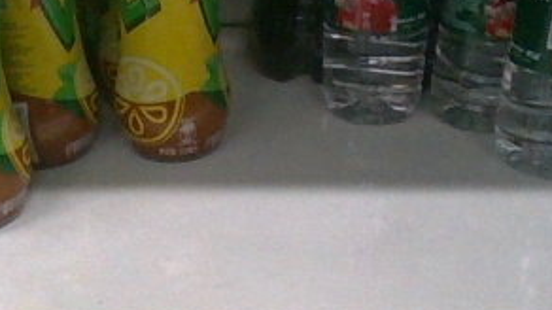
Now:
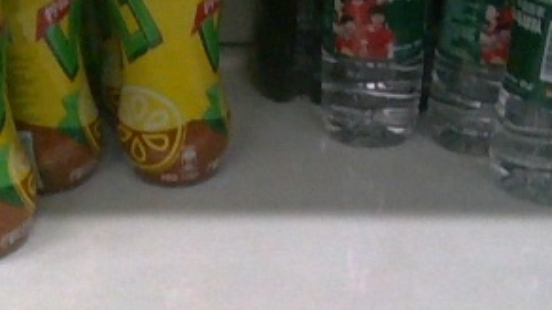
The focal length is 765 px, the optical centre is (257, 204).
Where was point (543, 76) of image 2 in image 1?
[550, 45]
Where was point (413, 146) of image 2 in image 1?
[415, 123]
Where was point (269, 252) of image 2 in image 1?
[269, 224]
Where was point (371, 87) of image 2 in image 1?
[373, 63]
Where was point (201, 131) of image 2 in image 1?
[200, 104]
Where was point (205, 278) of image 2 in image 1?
[203, 250]
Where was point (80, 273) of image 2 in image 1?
[76, 244]
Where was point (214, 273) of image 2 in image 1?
[213, 244]
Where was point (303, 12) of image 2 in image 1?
out of view
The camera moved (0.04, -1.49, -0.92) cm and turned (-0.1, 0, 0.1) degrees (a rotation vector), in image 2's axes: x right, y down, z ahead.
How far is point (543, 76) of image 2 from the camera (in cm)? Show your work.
Match in image 1: (550, 45)
Lens distortion: small
With the camera's turn undone = (550, 45) rotated by (0.1, 0, -0.1) degrees = (550, 43)
Shift in y = 43 - 76 = -33 px
Pixels from centre = 43 - 204 = -161 px
Depth = (focal length * move down - pixels from centre * move ahead) / shift = (765 * (-1.49) - (-161) * (-0.92)) / (-33) = (-1139.85 - 148.12) / (-33) = -1287.97 / (-33) = 39.0 cm
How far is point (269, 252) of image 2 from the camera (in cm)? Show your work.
Match in image 1: (269, 224)
Lens distortion: small
With the camera's turn undone = (269, 224) rotated by (0.1, 0, -0.1) degrees = (269, 223)
Shift in y = 223 - 252 = -29 px
Pixels from centre = 223 - 204 = 19 px
Depth = (focal length * move down - pixels from centre * move ahead) / shift = (765 * (-1.49) - 19 * (-0.92)) / (-29) = (-1139.85 - (-17.48)) / (-29) = -1122.37 / (-29) = 38.7 cm
